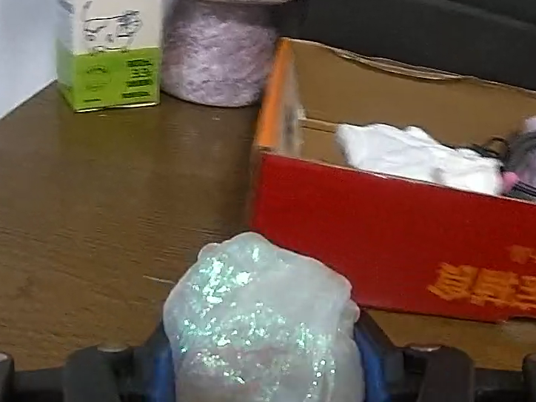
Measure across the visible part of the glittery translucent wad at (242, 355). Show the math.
True span ≈ 4.1 cm
Opposite edges: (176, 360), (356, 348)
Span in pixels = √((356 - 176)² + (360 - 348)²) = 180 px
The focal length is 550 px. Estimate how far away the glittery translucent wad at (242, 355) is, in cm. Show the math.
Depth = focal length × true span / span in pixels = 550 × 4.1 / 180 = 12.5 cm
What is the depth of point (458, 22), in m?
0.412
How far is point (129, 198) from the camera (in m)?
0.315
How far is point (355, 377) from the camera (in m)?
0.120
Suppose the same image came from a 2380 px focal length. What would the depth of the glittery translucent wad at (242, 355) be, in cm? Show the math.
Depth = focal length × true span / span in pixels = 2380 × 4.1 / 180 = 54.2 cm
